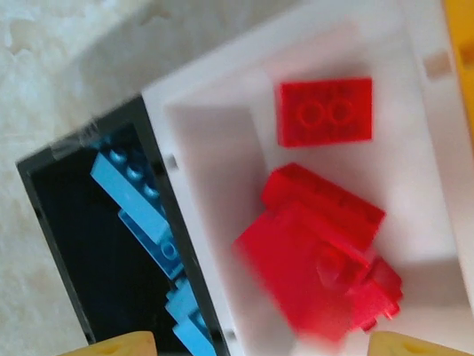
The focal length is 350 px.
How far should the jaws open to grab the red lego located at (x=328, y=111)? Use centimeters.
I'd put it at 3.1cm.

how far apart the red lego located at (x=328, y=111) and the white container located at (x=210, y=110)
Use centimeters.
About 6.0cm.

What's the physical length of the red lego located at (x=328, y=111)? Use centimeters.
About 4.9cm, I think.

